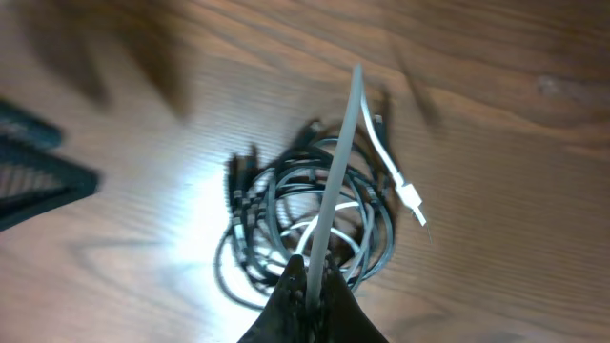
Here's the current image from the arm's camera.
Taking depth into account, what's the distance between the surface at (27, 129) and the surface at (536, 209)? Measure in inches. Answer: 15.9 inches
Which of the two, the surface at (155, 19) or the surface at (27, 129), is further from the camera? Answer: the surface at (155, 19)
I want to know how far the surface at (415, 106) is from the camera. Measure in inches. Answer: 9.9 inches
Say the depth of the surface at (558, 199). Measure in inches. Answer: 10.3 inches
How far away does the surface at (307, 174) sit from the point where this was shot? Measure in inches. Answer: 10.5 inches
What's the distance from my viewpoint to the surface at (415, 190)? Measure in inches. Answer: 10.6 inches
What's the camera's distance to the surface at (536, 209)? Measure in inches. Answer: 10.4 inches
